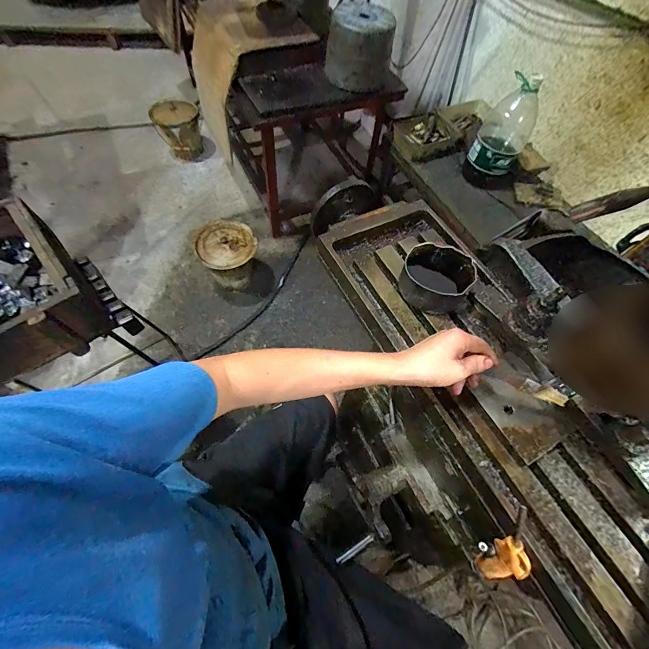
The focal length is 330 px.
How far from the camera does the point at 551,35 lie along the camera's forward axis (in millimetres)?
1325

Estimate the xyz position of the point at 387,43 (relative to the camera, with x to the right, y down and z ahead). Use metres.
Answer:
(0.223, -0.986, 1.163)

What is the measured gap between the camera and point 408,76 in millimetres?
1816

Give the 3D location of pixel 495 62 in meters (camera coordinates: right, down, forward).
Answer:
(0.820, -1.256, 1.584)

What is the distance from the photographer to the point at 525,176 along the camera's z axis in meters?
1.349

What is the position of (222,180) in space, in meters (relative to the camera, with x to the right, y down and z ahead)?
(-0.590, -0.832, 1.914)

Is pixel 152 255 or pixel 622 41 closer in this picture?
pixel 622 41

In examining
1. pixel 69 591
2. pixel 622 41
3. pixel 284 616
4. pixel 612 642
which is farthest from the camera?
pixel 622 41

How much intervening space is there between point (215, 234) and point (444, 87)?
1.552 m

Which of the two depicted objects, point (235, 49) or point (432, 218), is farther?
point (235, 49)

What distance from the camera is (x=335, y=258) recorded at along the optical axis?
610 mm

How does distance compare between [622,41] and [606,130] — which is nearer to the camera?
[622,41]

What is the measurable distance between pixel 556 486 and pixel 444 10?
2056 millimetres

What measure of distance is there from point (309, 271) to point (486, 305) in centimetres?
115.4

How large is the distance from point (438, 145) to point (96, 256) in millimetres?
1695

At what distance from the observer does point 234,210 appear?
1.897 metres

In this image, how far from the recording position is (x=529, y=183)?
1353mm

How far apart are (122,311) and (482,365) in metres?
0.699

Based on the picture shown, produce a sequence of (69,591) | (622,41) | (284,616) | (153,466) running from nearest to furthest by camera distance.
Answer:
(69,591)
(153,466)
(284,616)
(622,41)

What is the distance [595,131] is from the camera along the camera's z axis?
4.226 feet

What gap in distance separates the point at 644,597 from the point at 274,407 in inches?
22.52

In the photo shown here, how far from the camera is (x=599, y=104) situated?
1.247 meters

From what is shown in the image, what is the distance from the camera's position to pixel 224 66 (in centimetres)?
149.7
